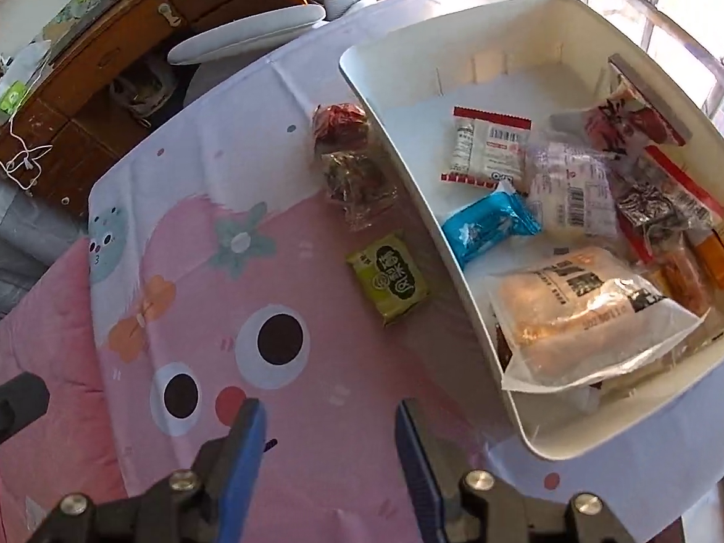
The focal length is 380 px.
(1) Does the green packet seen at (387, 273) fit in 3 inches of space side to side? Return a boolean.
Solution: True
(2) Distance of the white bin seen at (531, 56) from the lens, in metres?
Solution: 0.275 metres
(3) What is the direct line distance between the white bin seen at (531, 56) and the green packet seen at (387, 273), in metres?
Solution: 0.280 metres
